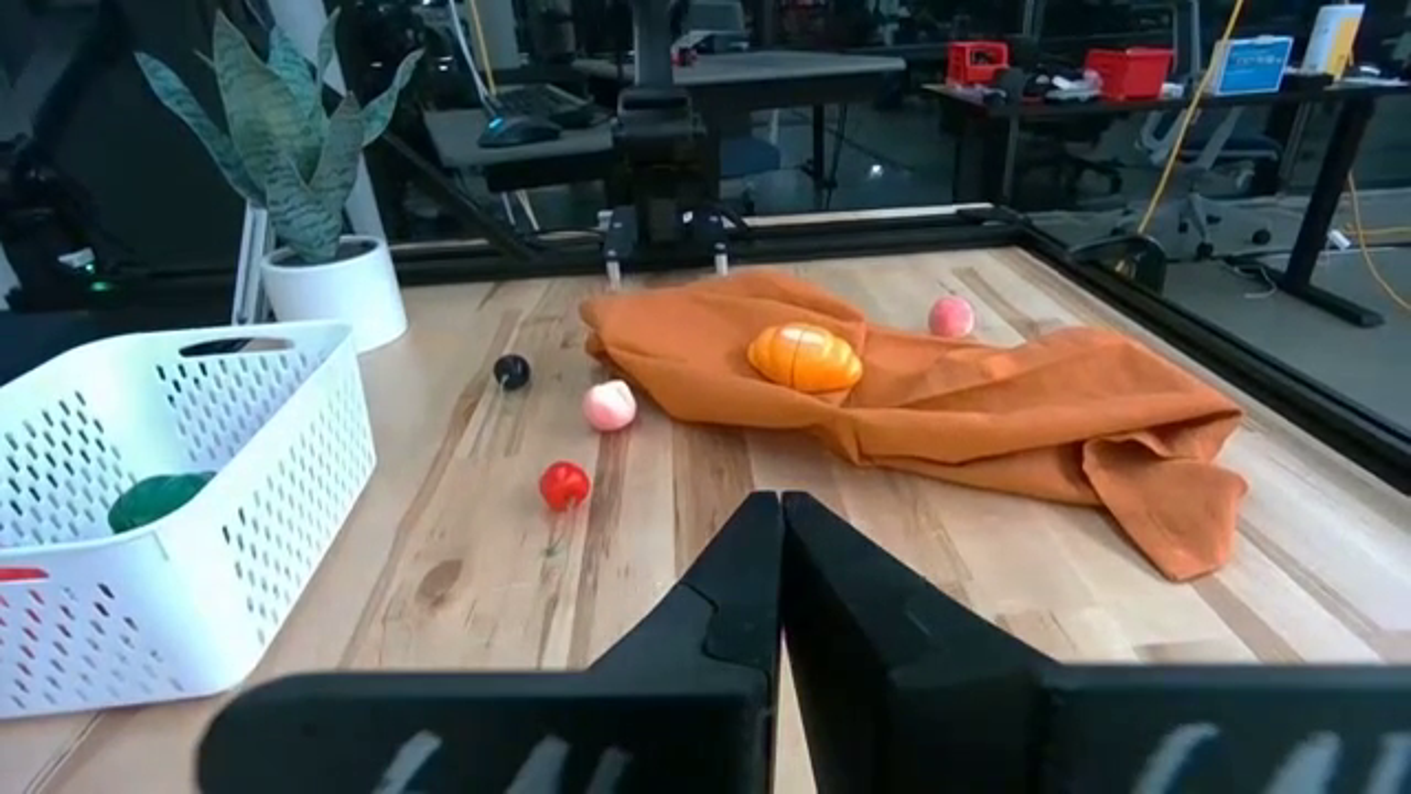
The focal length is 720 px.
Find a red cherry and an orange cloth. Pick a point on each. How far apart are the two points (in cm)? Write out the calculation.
Red cherry: pixel (565, 486), depth ≈ 37.6 cm
Orange cloth: pixel (1065, 417), depth ≈ 36.2 cm
Offset across the image ≈ 25.8 cm
Depth offset = 37.6 - 36.2 = 1.4 cm
Straight-line distance = √(offset across the image² + depth offset²) = √(25.8² + 1.4²) = 25.8 cm
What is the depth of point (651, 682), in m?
0.036
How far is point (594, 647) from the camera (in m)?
0.296
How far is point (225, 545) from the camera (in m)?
0.266
